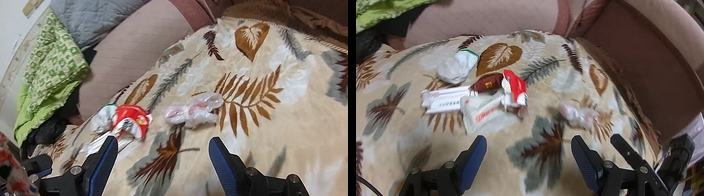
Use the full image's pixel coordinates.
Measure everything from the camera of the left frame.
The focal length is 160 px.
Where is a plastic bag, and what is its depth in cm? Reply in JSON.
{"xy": [193, 112], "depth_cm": 23.1}
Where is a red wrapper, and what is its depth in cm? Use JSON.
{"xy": [130, 118], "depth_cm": 32.0}
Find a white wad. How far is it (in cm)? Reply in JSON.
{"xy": [102, 119], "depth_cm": 41.7}
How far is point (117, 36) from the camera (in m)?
0.607
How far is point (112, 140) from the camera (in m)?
0.112
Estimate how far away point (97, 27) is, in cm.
60.0
